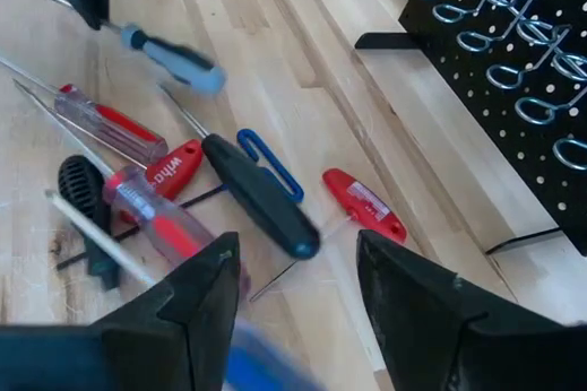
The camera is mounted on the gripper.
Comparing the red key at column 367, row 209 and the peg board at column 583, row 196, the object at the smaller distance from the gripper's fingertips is the red key.
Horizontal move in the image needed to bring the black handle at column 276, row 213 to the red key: right.
